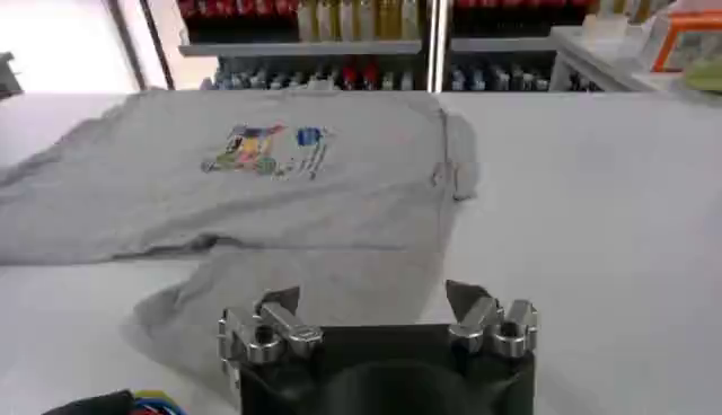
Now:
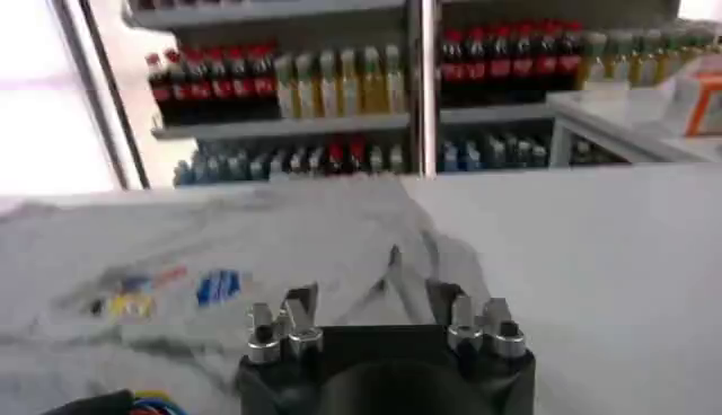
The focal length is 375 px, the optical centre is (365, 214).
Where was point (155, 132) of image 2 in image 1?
[181, 48]
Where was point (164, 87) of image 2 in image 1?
[190, 3]
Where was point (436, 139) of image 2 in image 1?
[445, 66]
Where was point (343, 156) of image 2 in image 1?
[357, 78]
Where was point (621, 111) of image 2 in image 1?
[611, 46]
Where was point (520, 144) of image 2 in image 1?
[524, 76]
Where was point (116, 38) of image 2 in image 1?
out of view
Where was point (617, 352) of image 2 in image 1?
[520, 199]
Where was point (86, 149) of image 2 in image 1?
[109, 62]
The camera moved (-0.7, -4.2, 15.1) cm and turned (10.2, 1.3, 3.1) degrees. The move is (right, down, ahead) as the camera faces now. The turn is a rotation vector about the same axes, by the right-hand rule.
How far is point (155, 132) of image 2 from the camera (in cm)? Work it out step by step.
Same point in image 1: (181, 48)
Lens distortion: small
With the camera's turn undone = (181, 48) rotated by (-10.2, -1.3, -3.1) degrees = (175, 131)
Disparity in x = 175 - 155 = 20 px
Pixels from centre = 175 - 365 = -190 px
Depth = (focal length * move right - pixels from centre * move ahead) / disparity = (375 * (-0.7) - (-190) * 15.1) / 20 = (-262.5 - (-2869)) / 20 = 2606.5 / 20 = 130.3 cm
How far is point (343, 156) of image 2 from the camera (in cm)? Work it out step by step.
Same point in image 1: (357, 78)
Lens distortion: small
With the camera's turn undone = (357, 78) rotated by (-10.2, -1.3, -3.1) degrees = (344, 150)
Disparity in y = 150 - 156 = -6 px, too small to triangulate
Depth ~ 130.3 cm
